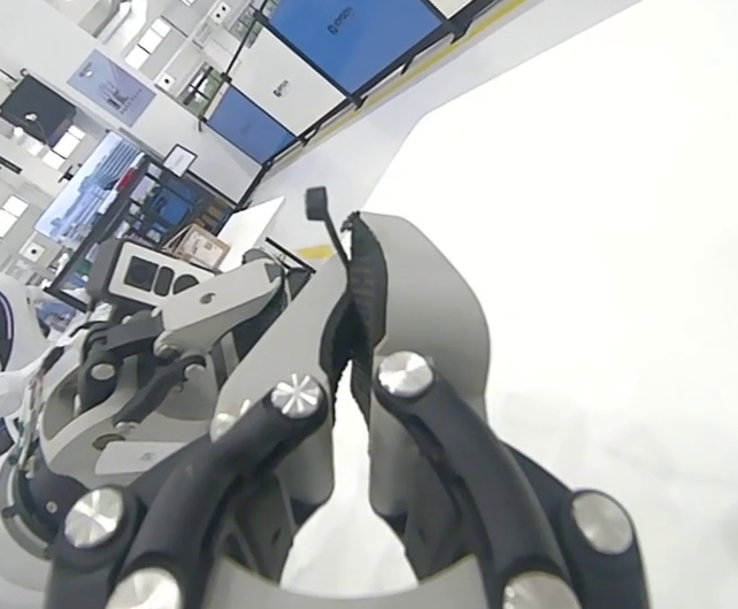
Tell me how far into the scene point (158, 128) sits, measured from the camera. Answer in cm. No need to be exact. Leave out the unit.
446
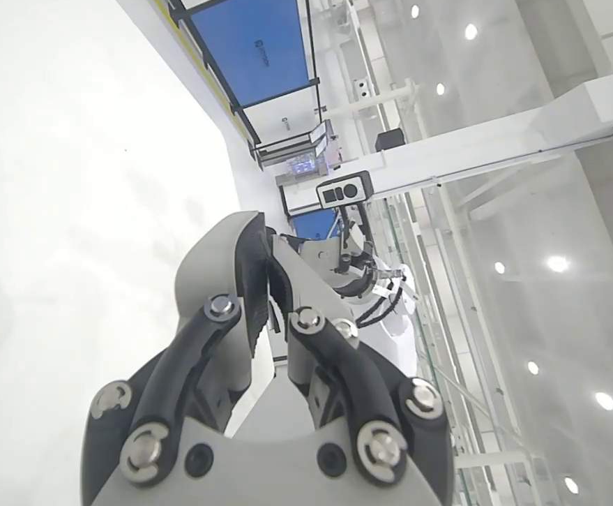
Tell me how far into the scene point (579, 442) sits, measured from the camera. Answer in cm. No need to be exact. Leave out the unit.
360
